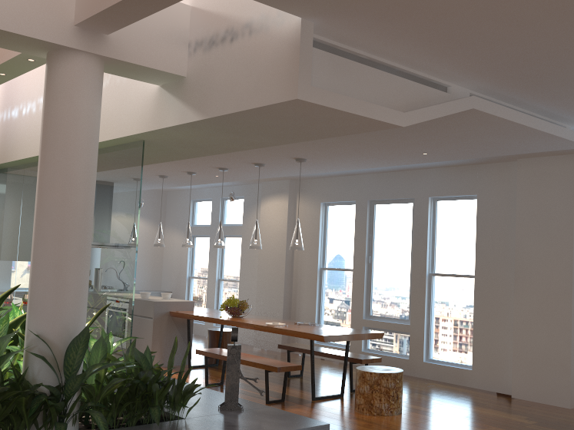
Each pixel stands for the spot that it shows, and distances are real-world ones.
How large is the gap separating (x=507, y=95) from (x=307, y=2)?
2180 millimetres

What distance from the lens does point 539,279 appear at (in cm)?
739

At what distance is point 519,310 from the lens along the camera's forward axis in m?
7.55

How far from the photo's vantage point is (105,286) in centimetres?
543

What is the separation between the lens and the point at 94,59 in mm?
4101

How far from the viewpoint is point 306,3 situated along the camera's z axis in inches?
135

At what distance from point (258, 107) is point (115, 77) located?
6.07 feet

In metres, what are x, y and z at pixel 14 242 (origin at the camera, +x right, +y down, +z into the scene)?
(-2.74, 0.27, 7.02)

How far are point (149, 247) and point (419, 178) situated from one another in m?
6.51

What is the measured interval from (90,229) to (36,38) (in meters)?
1.12

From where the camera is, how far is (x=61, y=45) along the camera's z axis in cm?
396

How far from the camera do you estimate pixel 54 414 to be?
12.4 ft

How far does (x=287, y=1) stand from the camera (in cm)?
343

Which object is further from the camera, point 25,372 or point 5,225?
point 5,225

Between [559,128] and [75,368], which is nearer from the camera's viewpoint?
[75,368]

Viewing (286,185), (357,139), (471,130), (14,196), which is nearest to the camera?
(471,130)

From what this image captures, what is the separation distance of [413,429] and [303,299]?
15.5ft

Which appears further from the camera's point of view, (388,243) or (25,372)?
(388,243)

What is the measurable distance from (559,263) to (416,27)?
4482 mm

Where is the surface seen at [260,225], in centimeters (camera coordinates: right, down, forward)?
(-44, 17, 1126)

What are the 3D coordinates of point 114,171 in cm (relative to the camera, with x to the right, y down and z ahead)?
(-136, -34, 547)

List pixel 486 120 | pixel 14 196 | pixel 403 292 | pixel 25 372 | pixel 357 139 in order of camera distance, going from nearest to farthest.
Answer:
pixel 25 372 < pixel 486 120 < pixel 357 139 < pixel 14 196 < pixel 403 292

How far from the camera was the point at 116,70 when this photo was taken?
4.42 m
